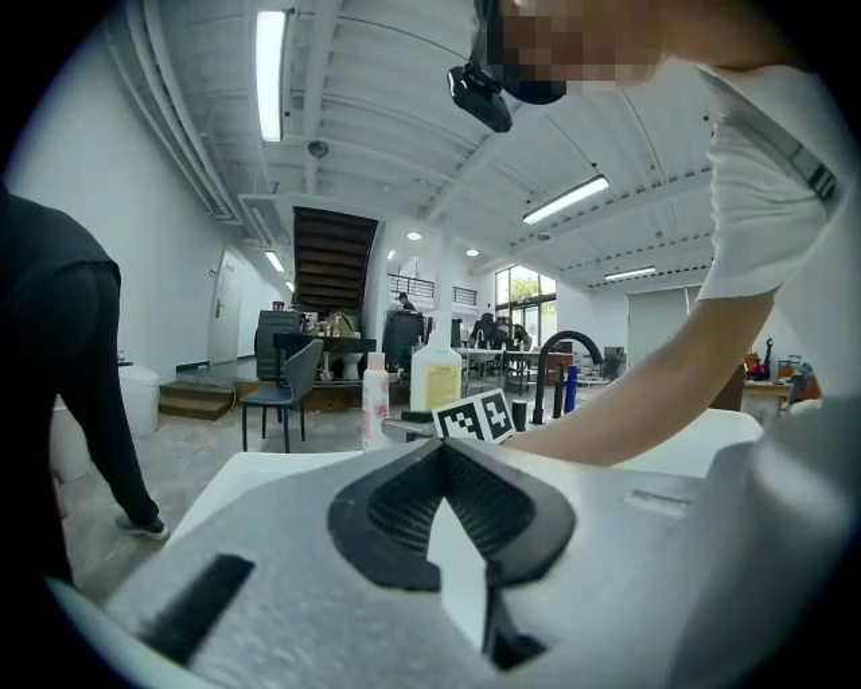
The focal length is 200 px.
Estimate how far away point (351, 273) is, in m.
3.605
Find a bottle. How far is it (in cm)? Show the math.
Pixel: (435, 378)
Endpoints: (412, 369), (460, 369)
Size in the image = 460 - 412 = 48 px
True size ~ 10.0 cm
Distance = focal length * true size / size in the image = 200 * 10.0 / 48 = 41.7 cm
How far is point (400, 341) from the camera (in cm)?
287.4
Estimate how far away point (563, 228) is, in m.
2.703
